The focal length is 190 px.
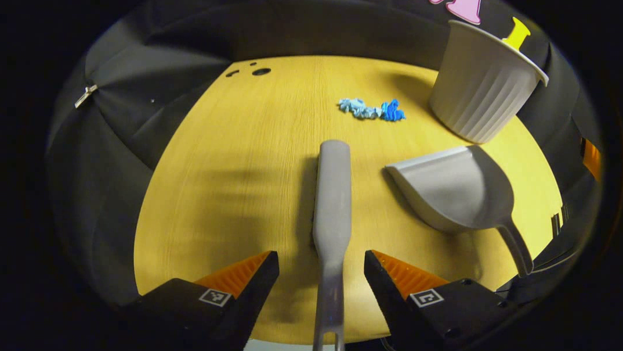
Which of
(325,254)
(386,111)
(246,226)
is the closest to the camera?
(325,254)

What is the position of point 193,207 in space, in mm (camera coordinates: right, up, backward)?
(-164, -51, -217)

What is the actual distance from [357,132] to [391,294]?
26.6cm

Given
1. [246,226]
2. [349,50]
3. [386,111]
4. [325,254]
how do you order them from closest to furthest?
[325,254] < [246,226] < [386,111] < [349,50]

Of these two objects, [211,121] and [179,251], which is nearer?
[179,251]

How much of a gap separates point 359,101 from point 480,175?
0.903ft

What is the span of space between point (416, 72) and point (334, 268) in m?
0.656

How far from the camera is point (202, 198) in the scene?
22.5 cm

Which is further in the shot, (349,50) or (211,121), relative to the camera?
(349,50)

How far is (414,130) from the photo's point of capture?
29.6cm

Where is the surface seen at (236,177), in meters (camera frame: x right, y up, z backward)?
(-0.104, -0.004, -0.245)

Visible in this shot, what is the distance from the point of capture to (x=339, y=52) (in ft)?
1.535

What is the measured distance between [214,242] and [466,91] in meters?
0.463

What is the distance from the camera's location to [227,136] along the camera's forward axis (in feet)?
0.958

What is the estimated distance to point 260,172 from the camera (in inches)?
9.81

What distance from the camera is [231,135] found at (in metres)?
0.294

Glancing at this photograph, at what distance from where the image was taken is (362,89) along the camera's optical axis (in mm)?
369

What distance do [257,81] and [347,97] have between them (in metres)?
0.236

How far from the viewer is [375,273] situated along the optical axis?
11.1 cm

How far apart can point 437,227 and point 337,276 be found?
5.93 inches

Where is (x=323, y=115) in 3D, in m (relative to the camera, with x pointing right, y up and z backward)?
(0.020, 0.122, -0.316)

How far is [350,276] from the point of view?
0.559 feet

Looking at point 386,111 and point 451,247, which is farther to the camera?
point 386,111
